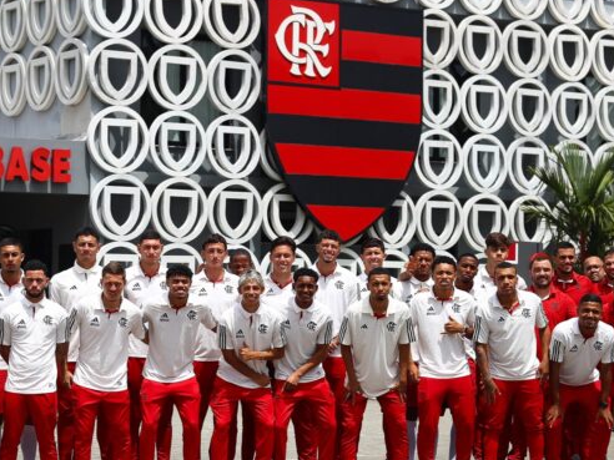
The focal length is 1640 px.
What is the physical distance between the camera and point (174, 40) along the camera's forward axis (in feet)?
110

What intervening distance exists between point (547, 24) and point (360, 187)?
6.98 metres

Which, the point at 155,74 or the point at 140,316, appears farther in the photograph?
the point at 155,74

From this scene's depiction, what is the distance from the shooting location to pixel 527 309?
44.1 feet

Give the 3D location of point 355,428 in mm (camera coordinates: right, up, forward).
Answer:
(385, -1589, 13169)

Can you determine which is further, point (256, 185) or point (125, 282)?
point (256, 185)

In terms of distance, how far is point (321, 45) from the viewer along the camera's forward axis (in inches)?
1371

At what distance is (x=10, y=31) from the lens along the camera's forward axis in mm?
35197

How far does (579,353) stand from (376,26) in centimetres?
2257

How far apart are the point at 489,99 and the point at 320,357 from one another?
25651 mm

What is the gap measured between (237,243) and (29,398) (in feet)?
72.9

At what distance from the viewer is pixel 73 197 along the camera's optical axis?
34.3 m

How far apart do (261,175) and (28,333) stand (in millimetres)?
22837

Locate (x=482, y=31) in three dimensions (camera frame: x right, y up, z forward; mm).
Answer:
(3912, 4441, 37414)

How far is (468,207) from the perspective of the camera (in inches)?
1459

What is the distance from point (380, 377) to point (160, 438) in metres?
1.81

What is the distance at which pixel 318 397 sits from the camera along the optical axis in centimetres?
1286

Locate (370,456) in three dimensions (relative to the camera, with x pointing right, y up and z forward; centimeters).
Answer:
(63, -225, 1631)

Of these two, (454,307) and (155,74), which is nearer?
(454,307)

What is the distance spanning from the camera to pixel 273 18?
34.3 meters

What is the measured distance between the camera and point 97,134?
107 ft
